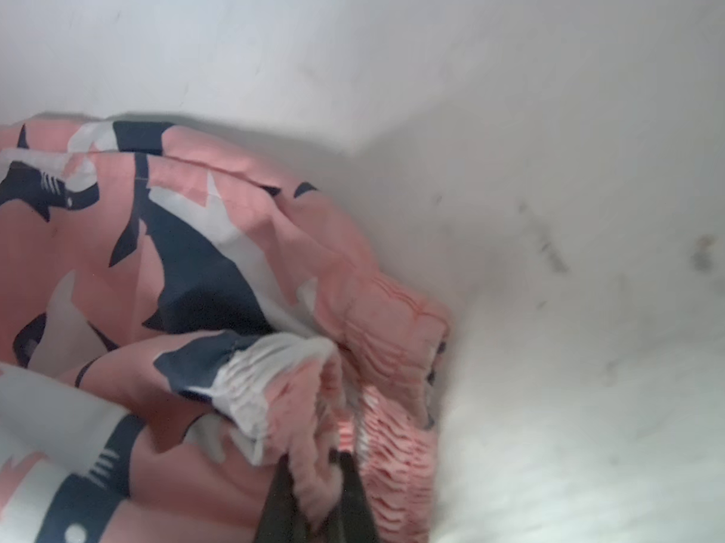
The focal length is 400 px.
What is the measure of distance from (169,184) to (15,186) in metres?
0.110

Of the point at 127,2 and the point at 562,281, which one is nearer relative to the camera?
the point at 562,281

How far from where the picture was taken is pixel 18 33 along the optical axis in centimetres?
20.9

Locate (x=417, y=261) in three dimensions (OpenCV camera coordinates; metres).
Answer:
(0.017, -0.003, 0.132)

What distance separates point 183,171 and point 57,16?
14.5 centimetres

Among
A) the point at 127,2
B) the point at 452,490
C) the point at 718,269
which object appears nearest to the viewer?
the point at 718,269

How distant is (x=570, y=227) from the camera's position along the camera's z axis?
117mm

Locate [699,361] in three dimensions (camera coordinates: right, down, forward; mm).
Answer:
(80, 20, 110)

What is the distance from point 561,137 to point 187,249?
12.6 centimetres

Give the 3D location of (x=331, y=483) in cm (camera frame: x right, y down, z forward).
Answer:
(-0.7, 3.9, 8.2)

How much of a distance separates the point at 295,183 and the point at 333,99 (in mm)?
31

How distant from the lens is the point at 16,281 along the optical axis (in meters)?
0.184

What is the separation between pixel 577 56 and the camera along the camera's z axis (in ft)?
0.369

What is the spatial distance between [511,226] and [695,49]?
0.182ft

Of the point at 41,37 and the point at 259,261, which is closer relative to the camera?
the point at 259,261

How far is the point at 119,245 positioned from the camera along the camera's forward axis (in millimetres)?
161

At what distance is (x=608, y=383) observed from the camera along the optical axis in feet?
0.383

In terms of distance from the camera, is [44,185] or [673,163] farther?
[44,185]

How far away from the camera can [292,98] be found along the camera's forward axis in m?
0.144

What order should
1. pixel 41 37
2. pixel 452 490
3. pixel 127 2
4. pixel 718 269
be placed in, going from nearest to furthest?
1. pixel 718 269
2. pixel 452 490
3. pixel 127 2
4. pixel 41 37

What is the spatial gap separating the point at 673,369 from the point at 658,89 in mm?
65

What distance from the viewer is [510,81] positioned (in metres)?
0.119

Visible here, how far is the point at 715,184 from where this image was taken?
0.105 meters
